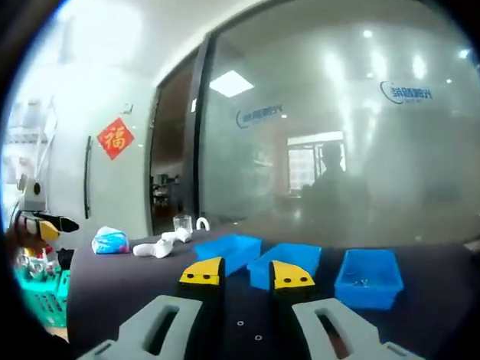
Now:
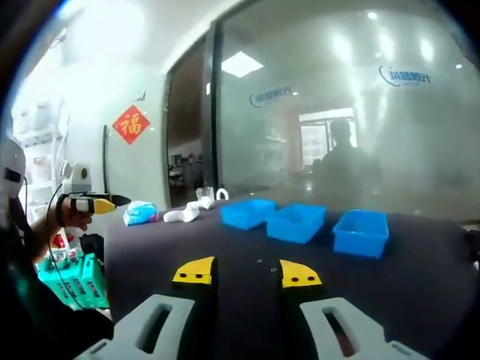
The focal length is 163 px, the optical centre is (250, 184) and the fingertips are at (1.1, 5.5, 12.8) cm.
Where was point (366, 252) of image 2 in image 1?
[374, 305]
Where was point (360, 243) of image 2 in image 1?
[368, 296]
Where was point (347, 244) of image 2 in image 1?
[351, 298]
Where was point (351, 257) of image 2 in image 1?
[356, 308]
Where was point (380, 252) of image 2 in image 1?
[390, 303]
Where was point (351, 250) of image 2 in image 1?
[356, 304]
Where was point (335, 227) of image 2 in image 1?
[337, 280]
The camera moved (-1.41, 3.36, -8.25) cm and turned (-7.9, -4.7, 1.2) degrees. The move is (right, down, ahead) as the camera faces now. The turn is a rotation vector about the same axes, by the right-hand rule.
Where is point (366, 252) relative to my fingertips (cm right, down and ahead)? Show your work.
Same point in image 1: (374, 305)
Lens distortion: too large to triangulate
Estimated depth ≈ 23.6 cm
Right of the camera ≈ 22.4 cm
Down from the camera ≈ 13.3 cm
Offset = (right, down, depth) - fingertips = (22.4, 13.3, 23.6) - (1.1, 5.5, 12.8) = (21.3, 7.8, 10.8) cm
Between the fingers? no
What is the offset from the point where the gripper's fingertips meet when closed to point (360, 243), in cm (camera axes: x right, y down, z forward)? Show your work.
Same point in image 1: (368, 296)
Lens distortion: too large to triangulate
Estimated depth ≈ 24.3 cm
Right of the camera ≈ 21.0 cm
Down from the camera ≈ 11.3 cm
Offset = (right, down, depth) - fingertips = (21.0, 11.3, 24.3) - (1.1, 5.5, 12.8) = (19.9, 5.8, 11.5) cm
Between the fingers? no
